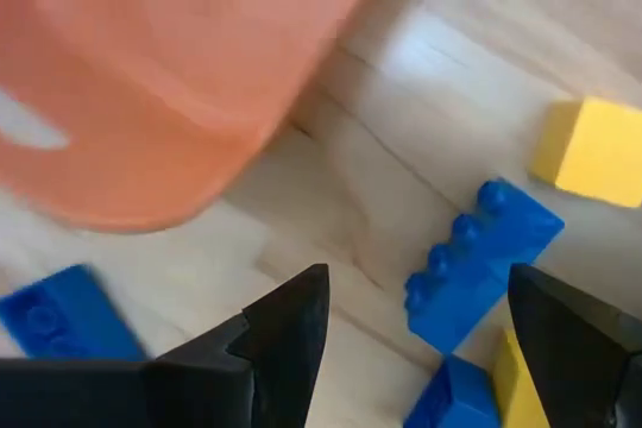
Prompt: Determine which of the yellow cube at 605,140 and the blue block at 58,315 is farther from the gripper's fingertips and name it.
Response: the blue block

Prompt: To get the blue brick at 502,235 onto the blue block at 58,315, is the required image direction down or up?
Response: down

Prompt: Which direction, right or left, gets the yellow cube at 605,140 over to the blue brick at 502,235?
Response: left

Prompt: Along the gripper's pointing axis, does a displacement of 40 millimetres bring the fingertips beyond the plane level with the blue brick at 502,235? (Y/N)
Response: Y

